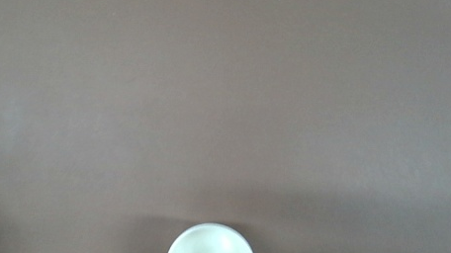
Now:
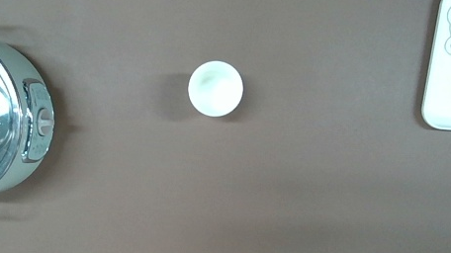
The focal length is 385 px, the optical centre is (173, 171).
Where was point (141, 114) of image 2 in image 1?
out of view
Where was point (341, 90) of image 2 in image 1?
out of view
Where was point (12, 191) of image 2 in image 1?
out of view
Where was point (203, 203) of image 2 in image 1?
out of view
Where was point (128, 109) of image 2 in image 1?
out of view
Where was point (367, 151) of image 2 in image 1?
out of view
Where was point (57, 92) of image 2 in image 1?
out of view
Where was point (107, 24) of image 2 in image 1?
[53, 134]
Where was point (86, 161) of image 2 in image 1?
out of view
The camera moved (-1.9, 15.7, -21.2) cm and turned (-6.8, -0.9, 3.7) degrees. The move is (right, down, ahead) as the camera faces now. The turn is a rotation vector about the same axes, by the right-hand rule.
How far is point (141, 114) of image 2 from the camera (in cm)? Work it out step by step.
In image 1: out of view, so can't triangulate
Depth ≈ 63.1 cm
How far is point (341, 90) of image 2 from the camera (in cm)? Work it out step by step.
In image 1: out of view, so can't triangulate
Depth ≈ 61.5 cm
